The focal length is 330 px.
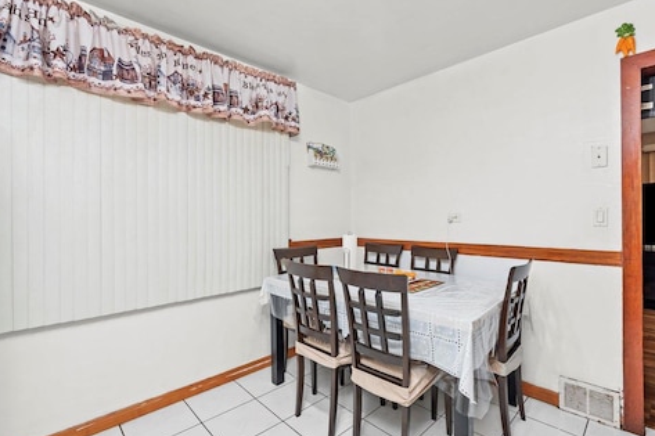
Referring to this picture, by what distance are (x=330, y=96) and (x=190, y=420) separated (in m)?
2.97

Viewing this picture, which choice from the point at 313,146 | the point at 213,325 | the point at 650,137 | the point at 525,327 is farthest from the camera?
the point at 650,137

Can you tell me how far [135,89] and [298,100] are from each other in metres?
1.36

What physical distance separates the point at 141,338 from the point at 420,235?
2.22 m

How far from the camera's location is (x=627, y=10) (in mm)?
1768

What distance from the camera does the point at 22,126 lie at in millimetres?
1979

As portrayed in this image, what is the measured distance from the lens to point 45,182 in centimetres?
203

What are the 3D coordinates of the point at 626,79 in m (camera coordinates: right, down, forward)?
(1.79, -0.82, 1.75)

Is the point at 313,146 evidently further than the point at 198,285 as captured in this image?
Yes

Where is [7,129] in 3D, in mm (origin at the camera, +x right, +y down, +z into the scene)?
(-1609, -455, 1943)

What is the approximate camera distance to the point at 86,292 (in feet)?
7.02

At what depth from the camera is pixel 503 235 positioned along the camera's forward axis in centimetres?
235

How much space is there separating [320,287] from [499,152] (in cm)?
165

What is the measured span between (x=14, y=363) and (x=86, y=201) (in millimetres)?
902

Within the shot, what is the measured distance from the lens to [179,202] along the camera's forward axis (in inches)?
97.4

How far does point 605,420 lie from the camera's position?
1814 millimetres

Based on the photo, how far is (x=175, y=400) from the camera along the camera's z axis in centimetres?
244

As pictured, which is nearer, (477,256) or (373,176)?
(477,256)

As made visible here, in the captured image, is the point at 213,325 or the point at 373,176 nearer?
the point at 213,325

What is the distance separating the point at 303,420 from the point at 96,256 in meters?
1.59

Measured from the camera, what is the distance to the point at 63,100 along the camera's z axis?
2.09 metres

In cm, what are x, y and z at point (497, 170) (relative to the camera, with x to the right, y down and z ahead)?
(131, -36, 238)

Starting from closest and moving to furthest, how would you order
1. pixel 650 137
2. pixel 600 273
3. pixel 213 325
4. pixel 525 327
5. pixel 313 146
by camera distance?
1. pixel 600 273
2. pixel 525 327
3. pixel 213 325
4. pixel 313 146
5. pixel 650 137
